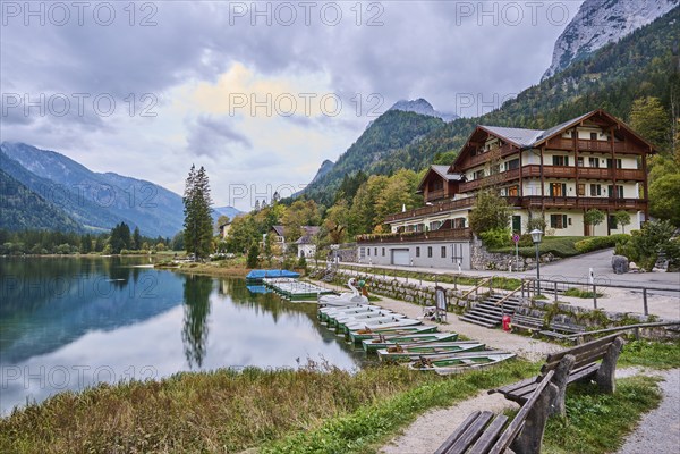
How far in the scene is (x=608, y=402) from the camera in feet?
21.8

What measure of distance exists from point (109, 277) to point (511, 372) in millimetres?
61995

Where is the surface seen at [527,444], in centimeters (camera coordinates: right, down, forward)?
(215, 249, 469)

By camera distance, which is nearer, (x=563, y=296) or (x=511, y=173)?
(x=563, y=296)

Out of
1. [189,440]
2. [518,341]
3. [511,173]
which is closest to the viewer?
[189,440]

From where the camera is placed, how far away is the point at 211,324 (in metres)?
27.8

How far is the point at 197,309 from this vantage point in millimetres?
33906

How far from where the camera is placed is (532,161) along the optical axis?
3866cm

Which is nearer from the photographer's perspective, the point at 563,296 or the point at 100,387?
the point at 100,387

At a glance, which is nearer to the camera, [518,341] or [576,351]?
[576,351]

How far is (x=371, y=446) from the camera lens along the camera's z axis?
18.2 ft

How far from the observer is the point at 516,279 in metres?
22.9

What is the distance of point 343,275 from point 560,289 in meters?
25.6

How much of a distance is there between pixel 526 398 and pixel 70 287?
5292 cm

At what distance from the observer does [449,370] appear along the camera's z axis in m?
11.6

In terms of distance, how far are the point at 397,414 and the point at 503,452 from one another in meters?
2.94

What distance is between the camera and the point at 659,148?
2308 inches

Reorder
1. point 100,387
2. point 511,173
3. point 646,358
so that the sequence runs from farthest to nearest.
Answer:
1. point 511,173
2. point 100,387
3. point 646,358

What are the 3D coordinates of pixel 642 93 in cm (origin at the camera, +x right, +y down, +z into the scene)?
(5257, -2318, 7125)

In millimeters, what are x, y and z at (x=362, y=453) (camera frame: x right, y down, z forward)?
(289, 2952, 5344)

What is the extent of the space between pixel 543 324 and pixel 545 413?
1265 centimetres

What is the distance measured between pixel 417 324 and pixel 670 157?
53966 mm

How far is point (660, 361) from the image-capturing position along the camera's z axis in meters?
9.38
